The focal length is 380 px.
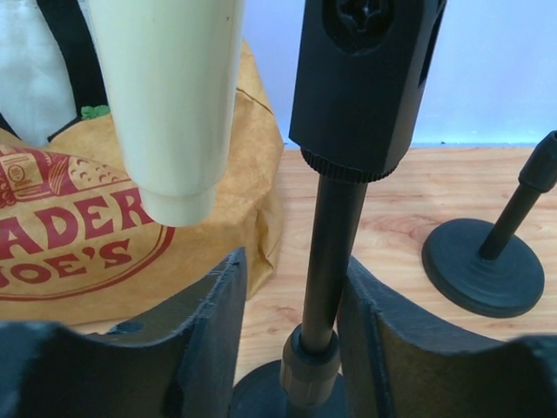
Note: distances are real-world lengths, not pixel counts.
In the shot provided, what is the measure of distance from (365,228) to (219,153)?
30.7cm

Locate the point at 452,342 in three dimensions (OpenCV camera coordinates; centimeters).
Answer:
(3.0, 2.3, 6.3)

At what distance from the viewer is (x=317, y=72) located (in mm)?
68

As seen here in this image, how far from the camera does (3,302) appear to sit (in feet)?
0.830

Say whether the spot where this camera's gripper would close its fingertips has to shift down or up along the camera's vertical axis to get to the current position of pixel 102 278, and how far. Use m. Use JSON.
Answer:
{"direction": "down", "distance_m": 0.028}

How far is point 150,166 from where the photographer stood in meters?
0.102

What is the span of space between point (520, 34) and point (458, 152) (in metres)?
0.152

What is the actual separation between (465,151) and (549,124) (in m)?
0.144

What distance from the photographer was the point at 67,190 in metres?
0.224

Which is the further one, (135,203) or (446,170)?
(446,170)

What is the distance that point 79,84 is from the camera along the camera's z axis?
14.89 inches

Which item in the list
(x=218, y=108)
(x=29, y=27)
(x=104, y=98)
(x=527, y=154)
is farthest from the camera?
(x=527, y=154)

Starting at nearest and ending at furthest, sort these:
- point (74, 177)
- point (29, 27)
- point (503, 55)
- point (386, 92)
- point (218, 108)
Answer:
point (386, 92) < point (218, 108) < point (74, 177) < point (29, 27) < point (503, 55)

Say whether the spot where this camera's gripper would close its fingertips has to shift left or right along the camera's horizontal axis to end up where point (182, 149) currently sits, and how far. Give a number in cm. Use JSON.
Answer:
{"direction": "left", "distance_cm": 2.8}

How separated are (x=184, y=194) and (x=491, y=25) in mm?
464

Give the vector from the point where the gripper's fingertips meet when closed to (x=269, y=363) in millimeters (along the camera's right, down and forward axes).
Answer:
(-11, 94, 124)

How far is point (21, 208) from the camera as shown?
0.216 m

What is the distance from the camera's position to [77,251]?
0.231 meters

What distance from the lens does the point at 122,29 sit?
0.074 meters

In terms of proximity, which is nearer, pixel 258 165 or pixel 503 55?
pixel 258 165

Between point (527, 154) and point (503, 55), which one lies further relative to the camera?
point (527, 154)

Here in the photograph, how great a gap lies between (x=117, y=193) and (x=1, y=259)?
73 millimetres

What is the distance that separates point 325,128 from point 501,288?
1.063 ft

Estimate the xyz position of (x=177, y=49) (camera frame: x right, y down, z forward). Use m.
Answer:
(-0.020, -0.032, 0.076)

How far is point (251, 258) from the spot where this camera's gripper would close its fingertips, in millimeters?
179

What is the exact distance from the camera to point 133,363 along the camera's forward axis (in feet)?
0.148

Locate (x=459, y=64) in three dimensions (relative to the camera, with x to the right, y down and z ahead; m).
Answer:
(0.223, -0.178, 0.454)
